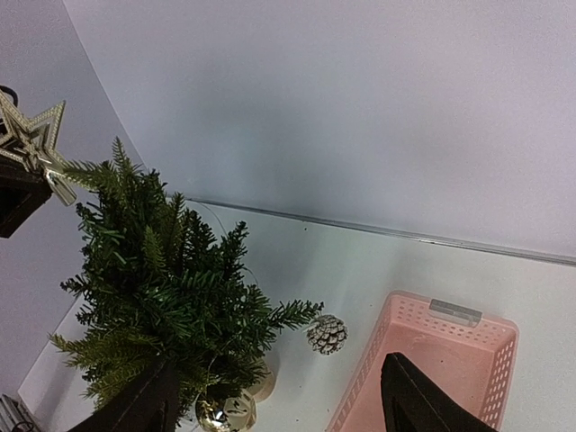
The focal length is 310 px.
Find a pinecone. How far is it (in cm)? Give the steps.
Pixel: (327, 334)
Endpoints: (312, 349), (341, 319)
Size in the image = √((341 − 312)² + (349 − 319)²) = 42 px
True size ≈ 4.3 cm
Depth = focal length × true size / size in the image = 310 × 4.3 / 42 = 31.7 cm
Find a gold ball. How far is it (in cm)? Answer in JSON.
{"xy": [225, 414], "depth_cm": 22.7}
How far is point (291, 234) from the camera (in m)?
0.660
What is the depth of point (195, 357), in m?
0.221
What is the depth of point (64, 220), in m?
0.619
